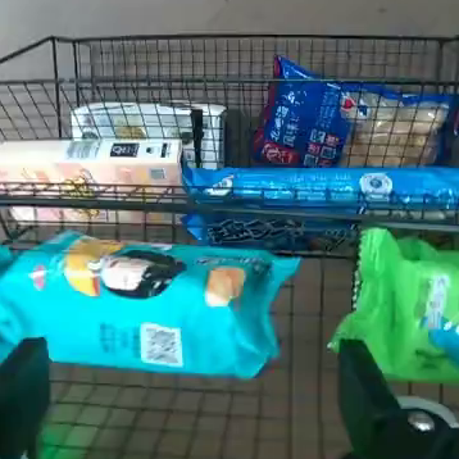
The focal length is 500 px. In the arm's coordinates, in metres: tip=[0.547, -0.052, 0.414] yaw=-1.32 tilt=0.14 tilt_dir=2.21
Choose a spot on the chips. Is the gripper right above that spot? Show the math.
Chips: at (133, 295)
Spot straight below the gripper: (203, 326)
Gap right in the image: about -0.026 m
Gap up in the image: about 0.007 m
Image right, in the arm's axes = (cos(yaw), sin(yaw)) = (cos(-1.32), sin(-1.32)) = (0.248, -0.969)
Image up, in the arm's axes = (-sin(yaw), cos(yaw)) = (0.969, 0.248)
Move = gap right * image right + gap up * image up = -0.026 * (0.248, -0.969) + 0.007 * (0.969, 0.248) = (0.000, 0.027) m
Target = tip + move = (0.547, -0.052) + (0.000, 0.027) = (0.547, -0.025) m
Distance to move = sqrt(0.000^2 + 0.027^2) = 0.027 m
Lined up (within 0.02 m)? 0.027 >= 0.02, so no
